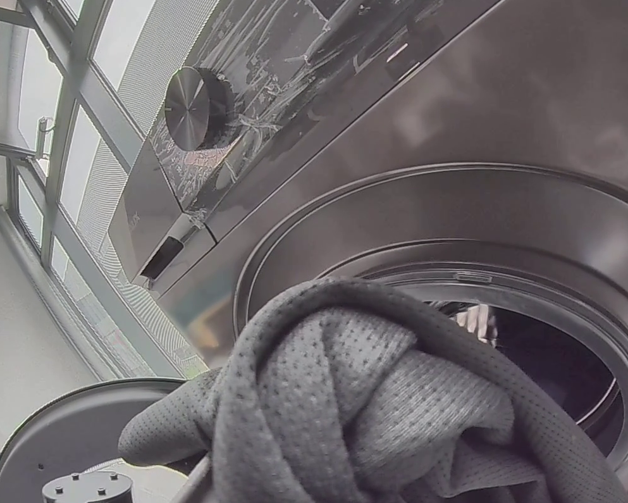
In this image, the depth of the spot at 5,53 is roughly 1368 mm.
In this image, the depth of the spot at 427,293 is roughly 203 mm.
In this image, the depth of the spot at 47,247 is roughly 2692 mm.
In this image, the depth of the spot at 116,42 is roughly 1152 mm.
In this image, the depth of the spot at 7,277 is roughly 2683 mm.
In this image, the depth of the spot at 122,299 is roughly 2263 mm.
